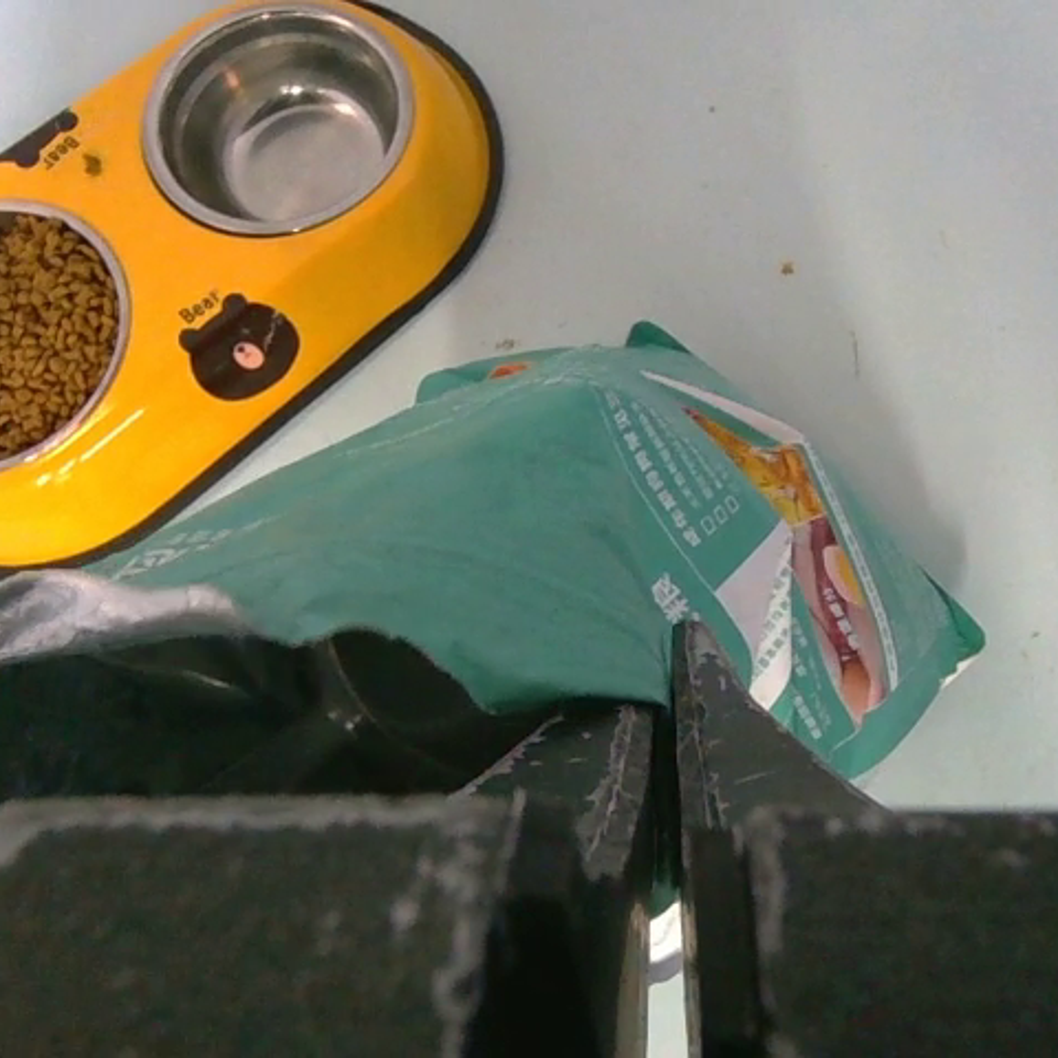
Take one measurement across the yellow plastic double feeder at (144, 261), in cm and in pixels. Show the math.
Actual size ≈ 18.9 cm
Edge pixels: (50, 122), (263, 438)
Size in pixels = √((263 − 50)² + (438 − 122)²) = 381 px
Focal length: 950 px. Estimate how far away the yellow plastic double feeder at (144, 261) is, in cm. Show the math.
Depth = focal length × actual size ÷ size in pixels = 950 × 18.9 ÷ 381 = 47.1 cm
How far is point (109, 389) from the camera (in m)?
0.43
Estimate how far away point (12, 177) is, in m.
0.46
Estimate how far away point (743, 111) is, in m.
0.52
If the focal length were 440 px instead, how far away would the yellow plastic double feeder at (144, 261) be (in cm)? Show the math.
Depth = focal length × actual size ÷ size in pixels = 440 × 18.9 ÷ 381 = 21.8 cm
